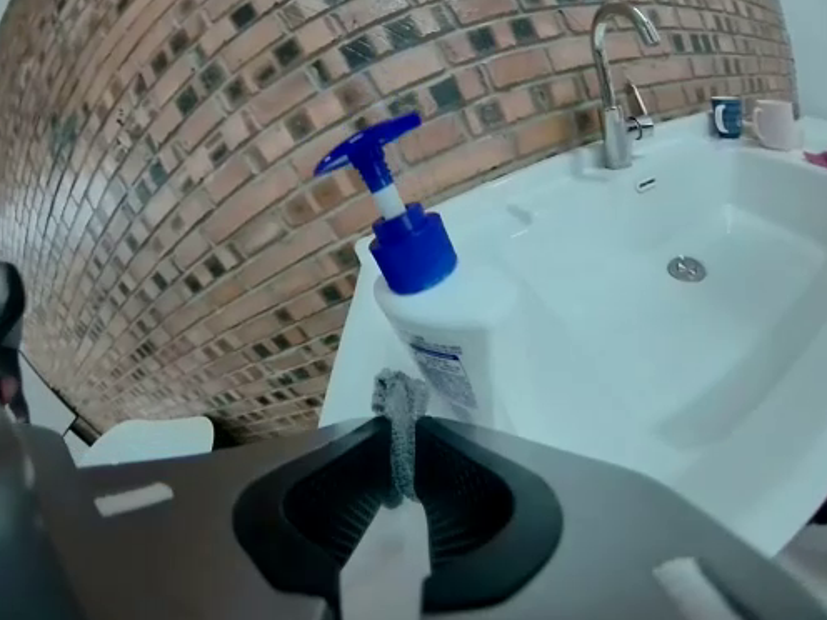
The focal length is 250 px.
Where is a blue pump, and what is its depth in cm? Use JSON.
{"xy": [414, 250], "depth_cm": 8.6}
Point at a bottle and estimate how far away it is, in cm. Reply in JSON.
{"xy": [451, 307], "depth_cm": 8.4}
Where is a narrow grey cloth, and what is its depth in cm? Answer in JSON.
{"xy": [399, 399], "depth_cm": 10.6}
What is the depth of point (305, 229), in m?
0.45
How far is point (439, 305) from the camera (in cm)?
8.6
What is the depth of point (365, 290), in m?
0.35
